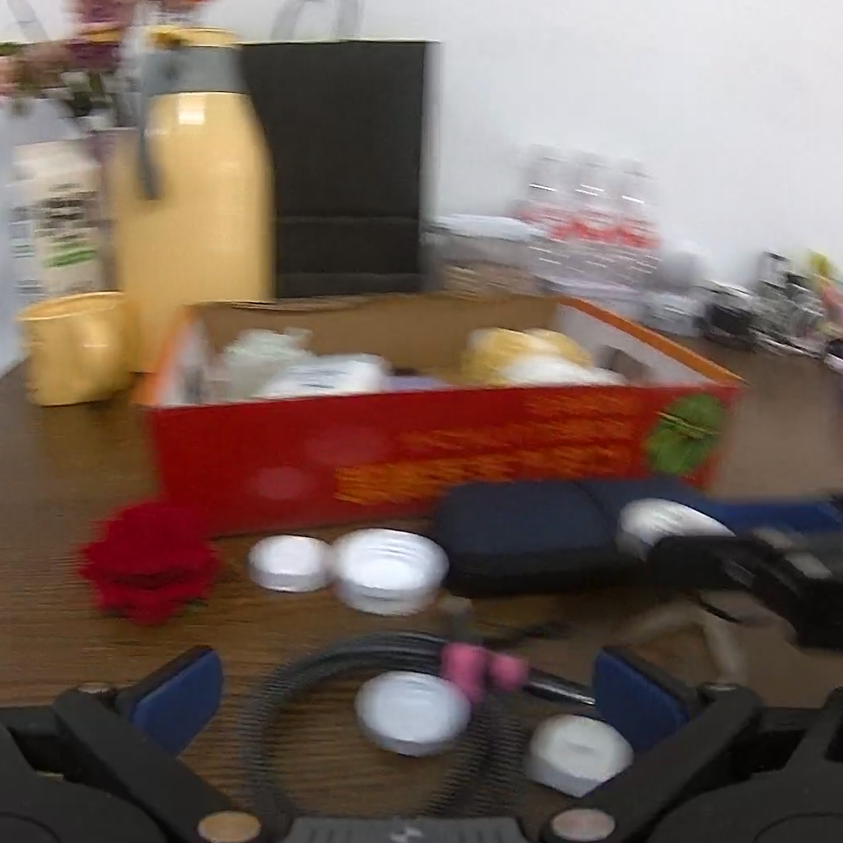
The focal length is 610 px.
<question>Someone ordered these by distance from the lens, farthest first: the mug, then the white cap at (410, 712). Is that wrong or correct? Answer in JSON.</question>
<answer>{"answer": "correct"}</answer>
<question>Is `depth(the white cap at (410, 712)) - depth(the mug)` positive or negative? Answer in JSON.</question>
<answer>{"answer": "negative"}</answer>
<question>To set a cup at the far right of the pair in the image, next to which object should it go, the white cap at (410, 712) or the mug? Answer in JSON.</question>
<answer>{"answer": "the white cap"}</answer>
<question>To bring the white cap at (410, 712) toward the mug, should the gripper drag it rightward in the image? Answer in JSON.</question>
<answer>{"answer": "no"}</answer>
